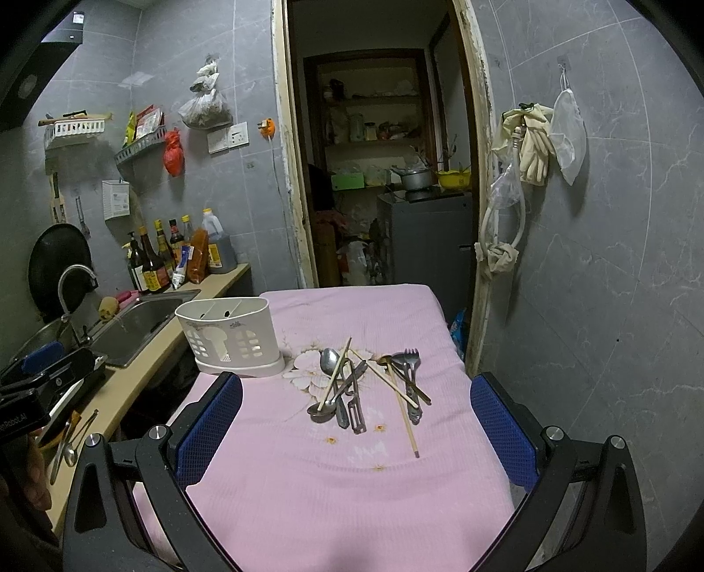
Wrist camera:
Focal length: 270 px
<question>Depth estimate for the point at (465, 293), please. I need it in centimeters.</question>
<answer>144.9 centimeters</answer>
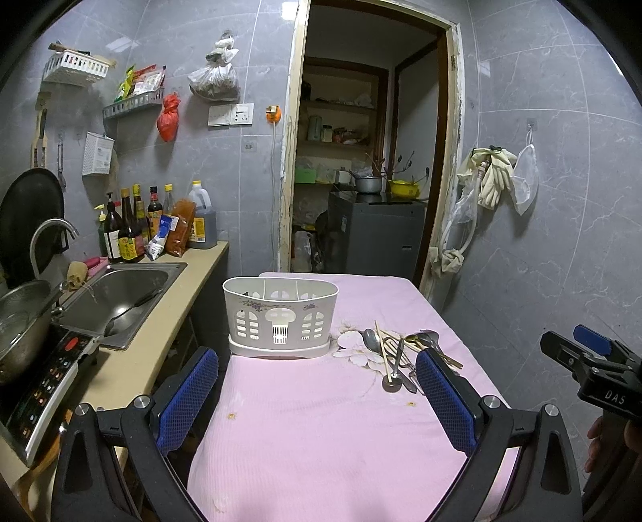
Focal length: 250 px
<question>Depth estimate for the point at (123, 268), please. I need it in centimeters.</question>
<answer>66.5 centimeters</answer>
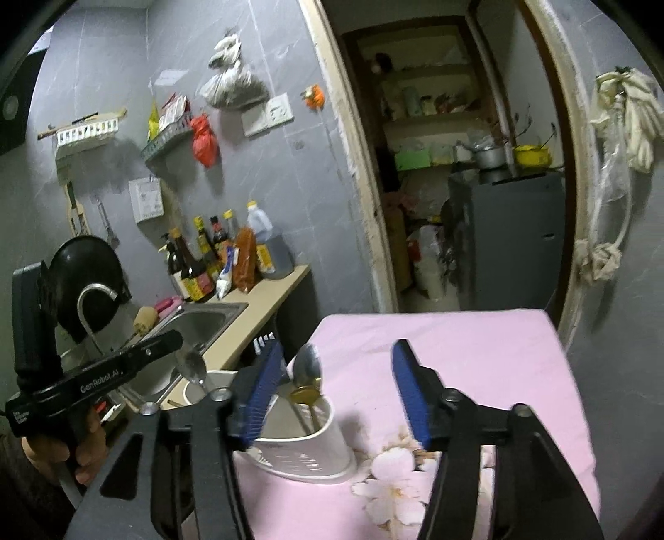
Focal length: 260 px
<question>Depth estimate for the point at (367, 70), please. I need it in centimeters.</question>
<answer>139.2 centimeters</answer>
